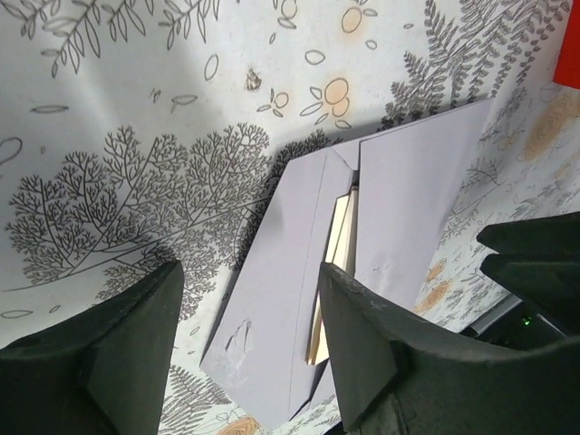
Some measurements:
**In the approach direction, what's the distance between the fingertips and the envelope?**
~60 millimeters.

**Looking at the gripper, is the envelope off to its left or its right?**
Right.

